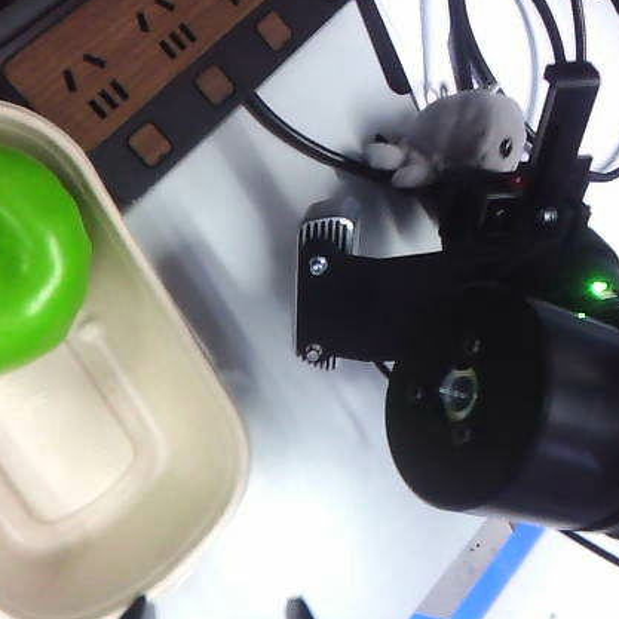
### In this gripper-camera shot, is the power strip positioned within 340mm of the fingertips, measured point to point?
Options: No | Yes
Yes

### Is the octopus currently left of the gripper?
Options: No | Yes
No

### Please indicate whether the bowl seen at 201,472 is to the right or left of the gripper jaws in the image.
Options: right | left
left

### As seen in the frame, should the bowl seen at 201,472 be carried up or down to reach the power strip?
Options: up | down
up

